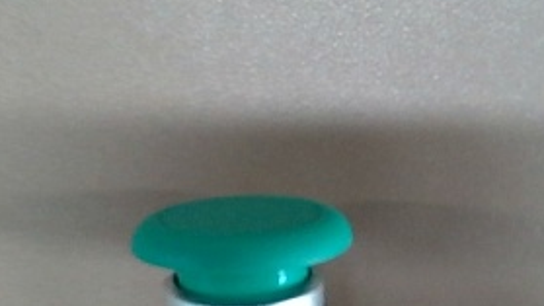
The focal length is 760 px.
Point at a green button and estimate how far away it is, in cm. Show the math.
Position in the image: (240, 248)
Opposite edges: (131, 249), (346, 249)
Apparent size = 346 - 131 = 215 px
Actual size ≈ 3.9 cm
Depth = focal length × actual size / apparent size = 760 × 3.9 / 215 = 13.8 cm
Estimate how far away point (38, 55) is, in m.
0.170
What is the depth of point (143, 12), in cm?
16.7
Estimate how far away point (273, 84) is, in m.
0.167
